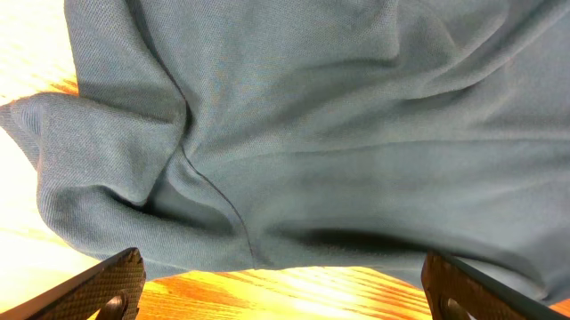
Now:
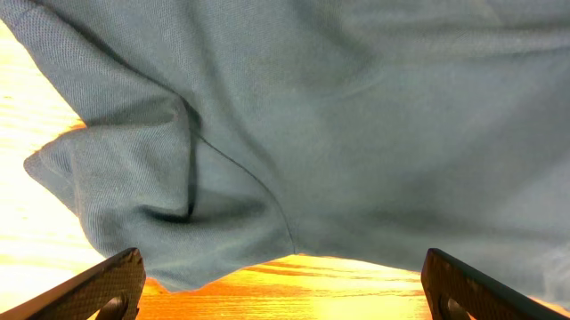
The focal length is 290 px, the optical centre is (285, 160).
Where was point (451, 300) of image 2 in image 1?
on the gripper
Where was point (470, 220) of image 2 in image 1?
hidden
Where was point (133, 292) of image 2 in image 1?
on the gripper
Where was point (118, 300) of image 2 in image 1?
on the gripper
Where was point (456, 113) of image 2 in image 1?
[465, 186]
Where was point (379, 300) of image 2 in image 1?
out of view
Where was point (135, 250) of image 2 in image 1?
on the gripper
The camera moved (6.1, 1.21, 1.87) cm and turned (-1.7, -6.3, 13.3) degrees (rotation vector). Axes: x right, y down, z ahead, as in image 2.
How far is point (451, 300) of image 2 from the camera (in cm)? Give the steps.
Match in image 1: it moves with the camera, so can't triangulate
Depth ≈ 8.1 cm
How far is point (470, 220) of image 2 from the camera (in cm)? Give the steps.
Match in image 1: hidden, so can't triangulate
Depth ≈ 28.5 cm
